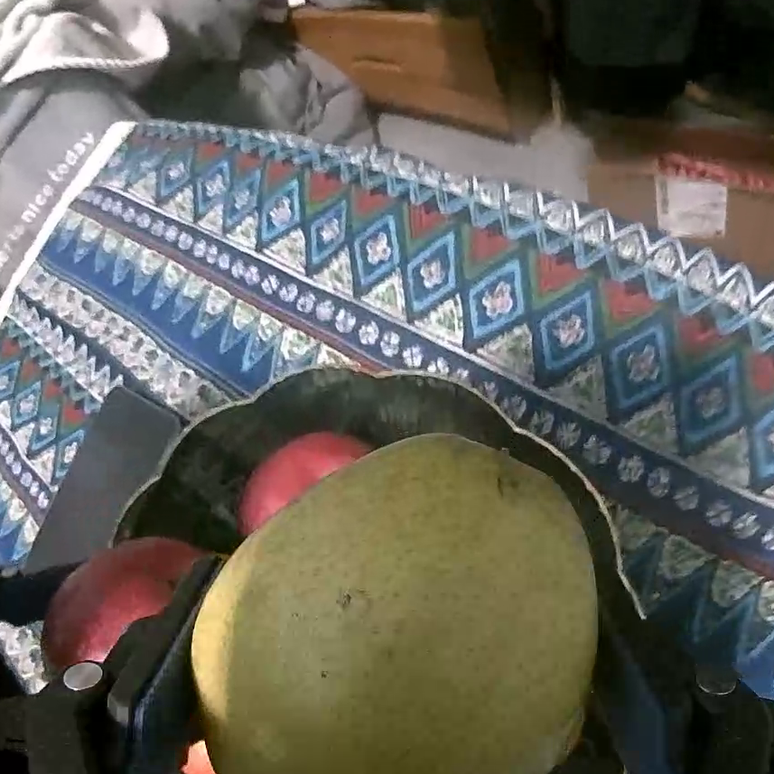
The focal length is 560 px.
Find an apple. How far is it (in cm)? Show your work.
Location: (320, 453)
Opposite edges: (238, 509), (345, 435)
Apparent size = sqrt((345 - 238)^2 + (509 - 435)^2) = 130 px
Physical size ≈ 5.1 cm
Depth = focal length * physical size / apparent size = 560 * 5.1 / 130 = 22.0 cm
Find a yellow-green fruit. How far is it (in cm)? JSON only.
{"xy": [395, 645], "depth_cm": 7.4}
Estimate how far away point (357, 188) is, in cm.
29.0
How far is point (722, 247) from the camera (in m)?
0.494
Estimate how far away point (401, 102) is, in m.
0.739
